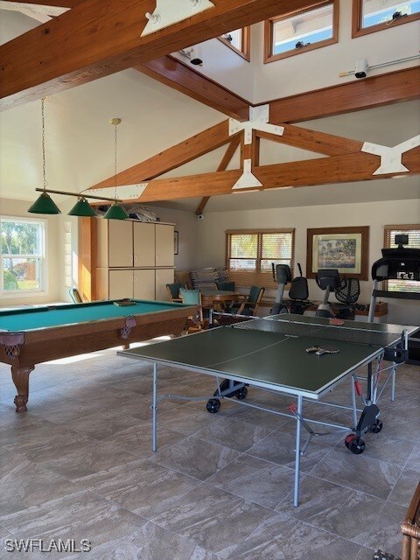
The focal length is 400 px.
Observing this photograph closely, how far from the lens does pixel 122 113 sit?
17.2 ft

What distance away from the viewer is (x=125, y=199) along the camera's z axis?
6.73 metres

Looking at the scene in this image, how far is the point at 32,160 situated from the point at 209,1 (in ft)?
15.6

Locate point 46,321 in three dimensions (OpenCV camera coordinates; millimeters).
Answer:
(-1665, 424, 4125)

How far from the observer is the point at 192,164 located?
7.66m

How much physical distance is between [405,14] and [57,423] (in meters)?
5.45

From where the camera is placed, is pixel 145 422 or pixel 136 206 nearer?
pixel 145 422

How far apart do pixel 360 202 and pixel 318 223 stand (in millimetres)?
880

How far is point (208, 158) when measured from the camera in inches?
294

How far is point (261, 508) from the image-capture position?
7.57 feet

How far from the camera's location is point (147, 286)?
7930 mm

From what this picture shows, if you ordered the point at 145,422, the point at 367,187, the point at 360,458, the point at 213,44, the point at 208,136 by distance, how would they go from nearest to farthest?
the point at 360,458 < the point at 145,422 < the point at 213,44 < the point at 208,136 < the point at 367,187

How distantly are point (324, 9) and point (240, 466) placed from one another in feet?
17.4

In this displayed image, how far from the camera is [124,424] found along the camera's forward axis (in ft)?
11.2

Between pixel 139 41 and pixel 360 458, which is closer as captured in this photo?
pixel 139 41

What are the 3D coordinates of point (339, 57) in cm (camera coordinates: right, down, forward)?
(153, -265, 481)

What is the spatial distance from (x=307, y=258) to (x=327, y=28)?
4.20m

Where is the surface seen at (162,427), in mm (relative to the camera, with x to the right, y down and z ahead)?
(-399, 1234, 3385)

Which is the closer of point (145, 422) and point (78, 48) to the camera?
point (78, 48)

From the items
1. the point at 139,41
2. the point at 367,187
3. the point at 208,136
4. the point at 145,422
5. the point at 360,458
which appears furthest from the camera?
the point at 367,187

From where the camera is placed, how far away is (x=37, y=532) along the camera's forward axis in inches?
81.7

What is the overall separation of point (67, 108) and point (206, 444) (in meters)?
4.21

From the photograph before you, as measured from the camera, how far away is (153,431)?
9.65 ft
